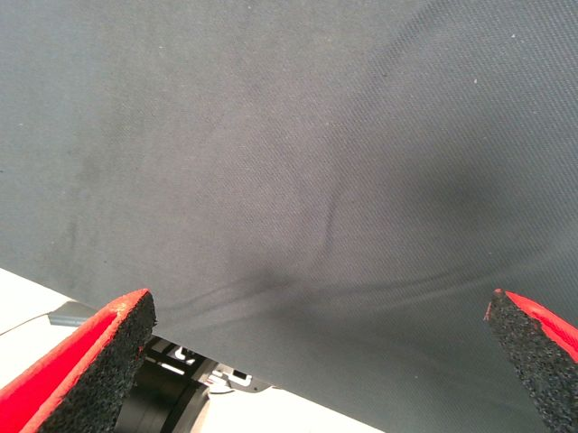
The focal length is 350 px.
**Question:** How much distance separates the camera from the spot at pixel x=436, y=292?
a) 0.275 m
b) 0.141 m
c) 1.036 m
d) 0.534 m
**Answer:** b)

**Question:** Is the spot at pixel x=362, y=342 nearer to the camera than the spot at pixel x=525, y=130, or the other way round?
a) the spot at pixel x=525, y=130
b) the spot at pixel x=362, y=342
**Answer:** a)

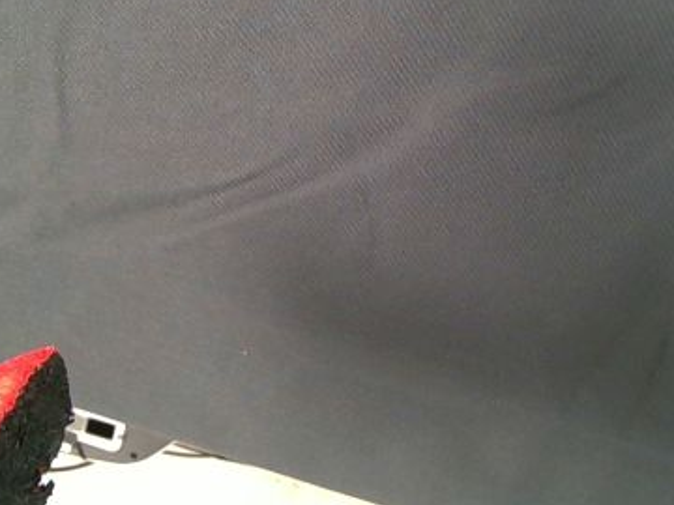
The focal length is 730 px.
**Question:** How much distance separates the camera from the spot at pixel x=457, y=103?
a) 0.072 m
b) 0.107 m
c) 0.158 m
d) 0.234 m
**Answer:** c)

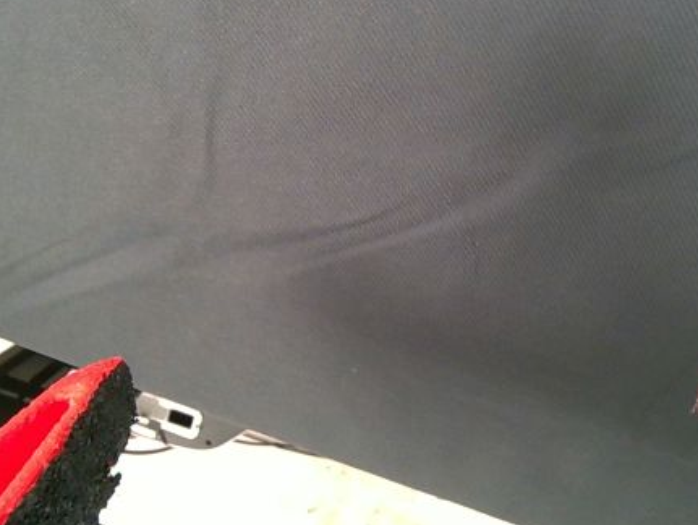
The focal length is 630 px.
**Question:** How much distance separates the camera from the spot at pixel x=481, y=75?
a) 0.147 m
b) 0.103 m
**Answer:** a)

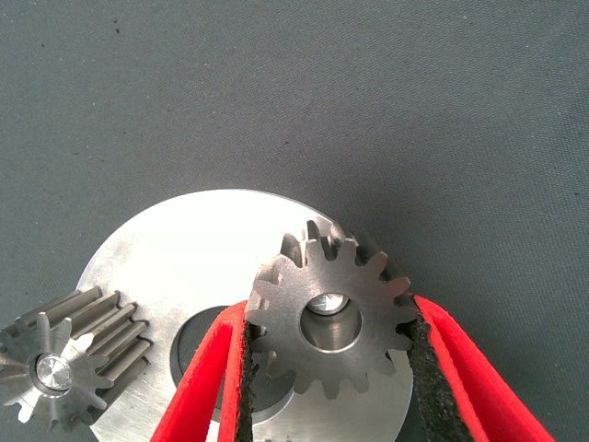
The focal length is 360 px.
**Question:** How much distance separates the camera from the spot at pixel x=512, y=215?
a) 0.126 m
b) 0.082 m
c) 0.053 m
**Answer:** a)

